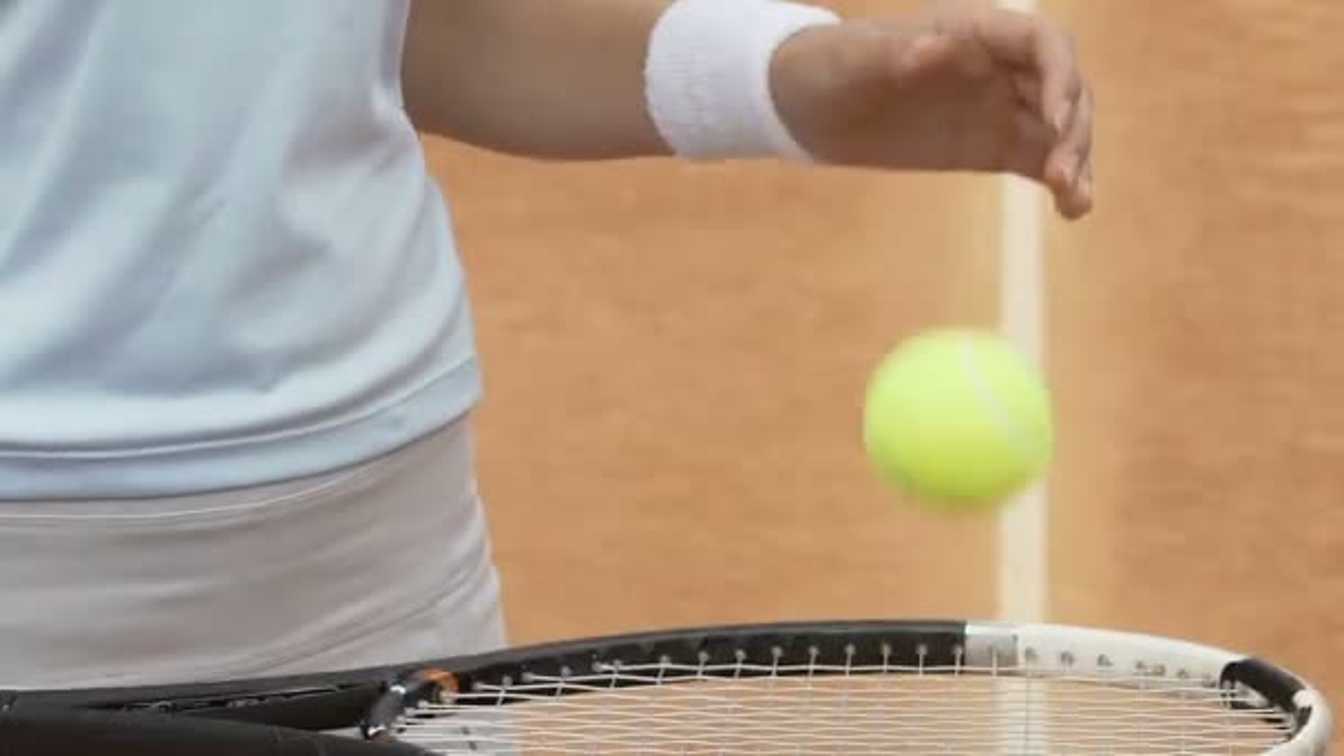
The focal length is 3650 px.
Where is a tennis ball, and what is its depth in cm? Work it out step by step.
Pixel: (958, 418)
Edges: (867, 392), (1053, 447)
Apparent size = √((1053 - 867)² + (447 - 392)²) = 194 px
True size ≈ 6.7 cm
Distance from the camera = focal length · true size / apparent size = 3650 · 6.7 / 194 = 126.1 cm
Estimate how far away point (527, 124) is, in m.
1.211
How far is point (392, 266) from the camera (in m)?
1.107
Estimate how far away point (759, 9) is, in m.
1.196
